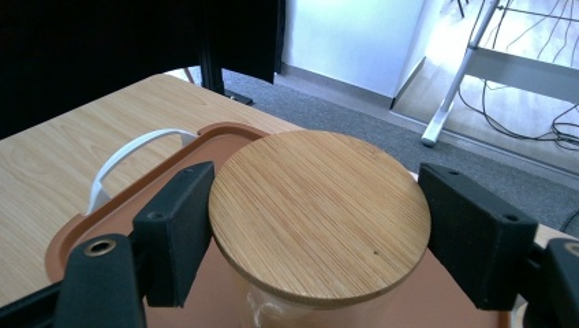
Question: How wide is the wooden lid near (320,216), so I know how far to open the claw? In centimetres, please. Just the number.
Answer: 5.5

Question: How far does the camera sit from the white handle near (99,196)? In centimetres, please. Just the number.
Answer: 19.6

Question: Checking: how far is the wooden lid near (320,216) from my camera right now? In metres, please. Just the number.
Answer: 0.074

